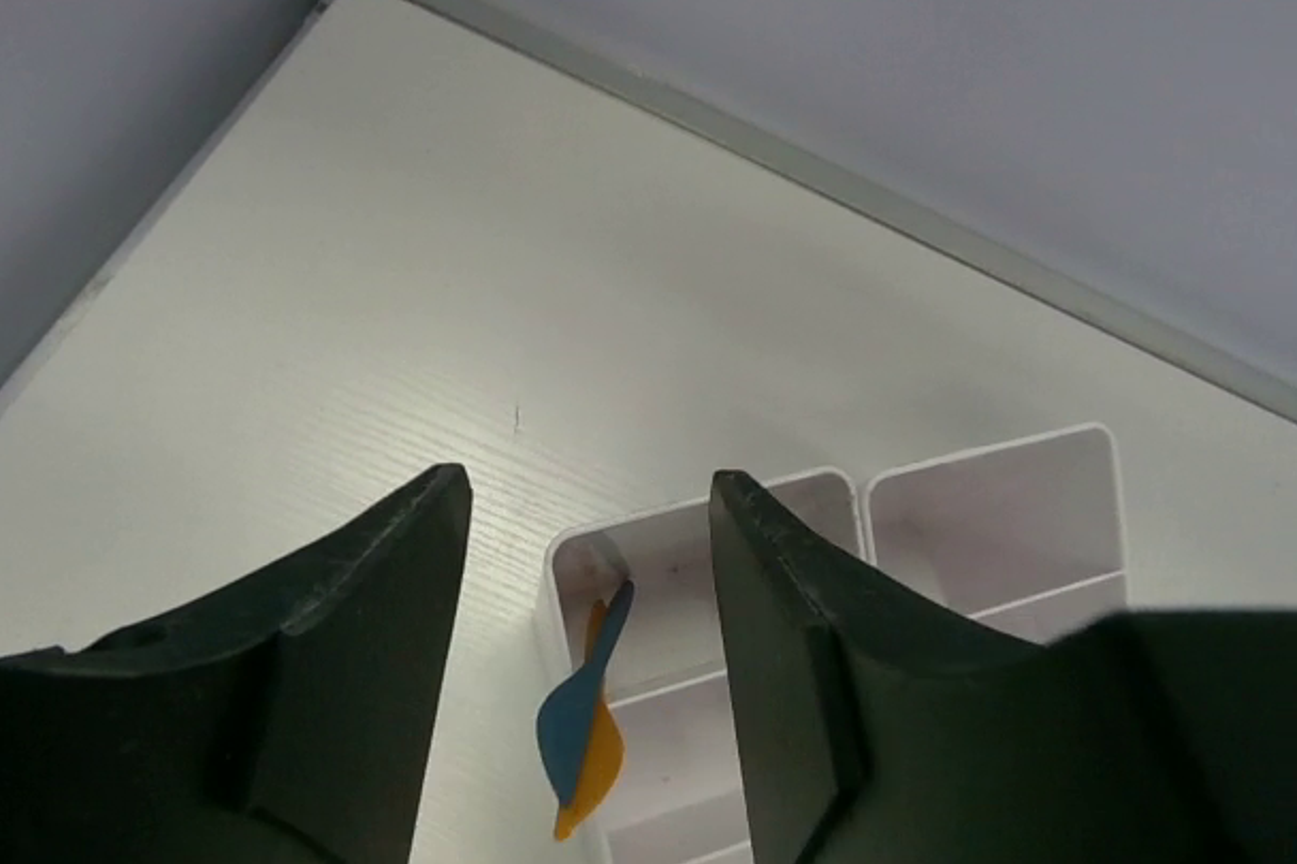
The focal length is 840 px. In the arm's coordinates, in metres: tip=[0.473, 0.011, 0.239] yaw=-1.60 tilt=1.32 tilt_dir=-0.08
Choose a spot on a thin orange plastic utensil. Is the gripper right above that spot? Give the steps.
Thin orange plastic utensil: pixel (600, 771)
Going straight down, the gripper lands at: (534, 588)
Gap right in the image ≈ 0.014 m
Gap up in the image ≈ -0.047 m
Image right, in the arm's axes = (cos(yaw), sin(yaw)) = (cos(-1.60), sin(-1.60)) = (-0.029, -1.000)
Image up, in the arm's axes = (-sin(yaw), cos(yaw)) = (1.000, -0.029)
Move = gap right · image right + gap up · image up = 0.014 · (-0.029, -1.000) + (-0.047) · (1.000, -0.029) = (-0.047, -0.013) m
Goal = tip + move = (0.473, 0.011) + (-0.047, -0.013) = (0.426, -0.002) m
Distance to move = √((-0.047)² + (-0.013)²) = 0.049 m
Lined up (within 0.02 m)? 0.049 ≥ 0.02, so no
